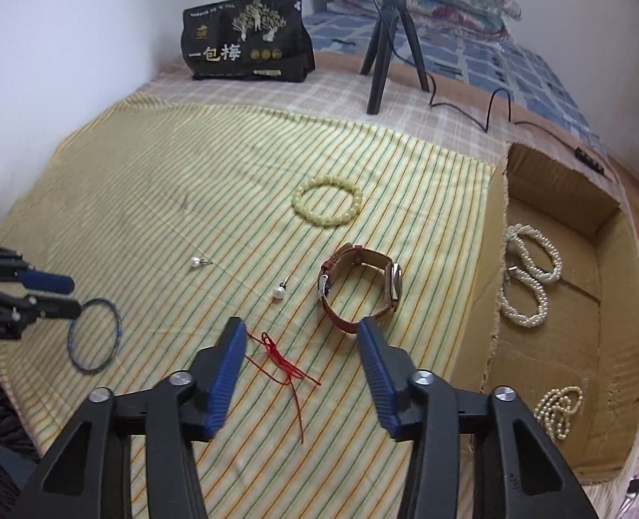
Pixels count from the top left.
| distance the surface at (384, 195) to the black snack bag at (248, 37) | 36 cm |
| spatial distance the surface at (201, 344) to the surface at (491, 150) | 38 cm |
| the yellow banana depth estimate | not in view |
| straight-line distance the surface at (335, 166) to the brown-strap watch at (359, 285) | 13 cm |
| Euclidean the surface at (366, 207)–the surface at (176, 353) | 19 cm |
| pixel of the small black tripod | (383, 54) |
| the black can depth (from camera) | not in this picture |
